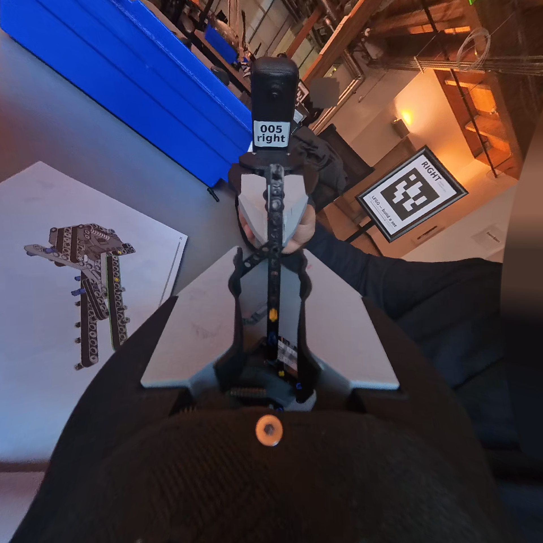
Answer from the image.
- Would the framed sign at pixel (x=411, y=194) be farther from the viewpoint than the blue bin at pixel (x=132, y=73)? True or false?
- True.
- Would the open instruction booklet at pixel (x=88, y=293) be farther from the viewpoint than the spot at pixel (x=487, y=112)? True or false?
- False.
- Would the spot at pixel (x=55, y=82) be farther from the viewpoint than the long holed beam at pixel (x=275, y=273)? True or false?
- True.
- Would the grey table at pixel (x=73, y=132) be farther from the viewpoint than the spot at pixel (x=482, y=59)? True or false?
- False.
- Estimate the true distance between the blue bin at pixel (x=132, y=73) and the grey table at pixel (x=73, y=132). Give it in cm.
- 10.3 cm.
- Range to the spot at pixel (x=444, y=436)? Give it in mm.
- 52 mm.
